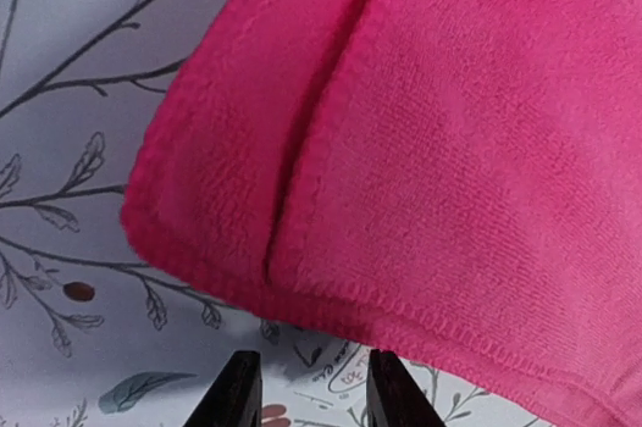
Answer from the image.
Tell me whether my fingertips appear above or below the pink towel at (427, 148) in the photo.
Below.
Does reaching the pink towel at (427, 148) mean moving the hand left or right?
Right.
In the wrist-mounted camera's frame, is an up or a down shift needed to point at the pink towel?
Up.
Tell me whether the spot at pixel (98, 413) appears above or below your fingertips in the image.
Below.
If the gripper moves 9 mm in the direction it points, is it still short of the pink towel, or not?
Yes.
